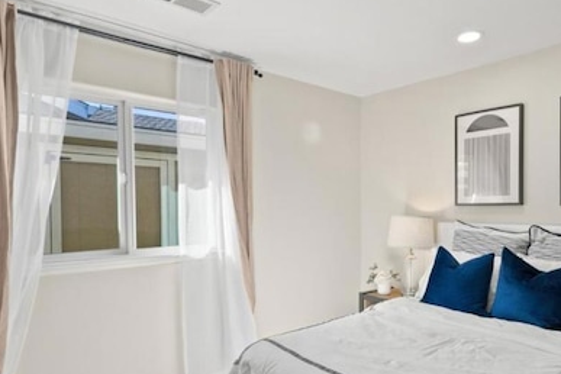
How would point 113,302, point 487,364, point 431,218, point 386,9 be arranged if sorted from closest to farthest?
point 487,364 → point 386,9 → point 113,302 → point 431,218

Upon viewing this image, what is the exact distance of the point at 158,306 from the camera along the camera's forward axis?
304cm

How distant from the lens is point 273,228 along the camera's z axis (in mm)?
3554

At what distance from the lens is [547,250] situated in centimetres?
236

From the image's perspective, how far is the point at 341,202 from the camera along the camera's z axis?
13.1 feet

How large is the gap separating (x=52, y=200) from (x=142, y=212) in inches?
21.1

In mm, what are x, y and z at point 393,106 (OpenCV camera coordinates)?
(1081, -754, 3868)

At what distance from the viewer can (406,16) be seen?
2.46 metres

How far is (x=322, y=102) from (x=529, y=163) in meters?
1.89

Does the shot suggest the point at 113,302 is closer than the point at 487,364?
No

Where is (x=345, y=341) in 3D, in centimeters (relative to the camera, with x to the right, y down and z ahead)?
(33, 77, 199)

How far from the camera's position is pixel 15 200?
8.19ft

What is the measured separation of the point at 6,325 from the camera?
7.76 ft

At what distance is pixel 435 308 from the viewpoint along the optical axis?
2.46m

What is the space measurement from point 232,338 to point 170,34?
7.07 feet

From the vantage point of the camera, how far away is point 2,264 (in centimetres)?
239

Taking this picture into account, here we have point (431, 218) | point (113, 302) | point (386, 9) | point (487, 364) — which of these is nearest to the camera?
point (487, 364)

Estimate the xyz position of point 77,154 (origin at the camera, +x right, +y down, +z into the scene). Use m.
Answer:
(-1.27, -0.20, 2.95)

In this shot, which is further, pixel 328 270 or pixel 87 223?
pixel 328 270

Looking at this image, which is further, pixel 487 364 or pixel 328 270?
pixel 328 270

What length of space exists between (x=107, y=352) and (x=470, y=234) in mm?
2613

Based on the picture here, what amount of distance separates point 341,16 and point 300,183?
5.16ft

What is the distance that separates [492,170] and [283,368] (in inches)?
88.2
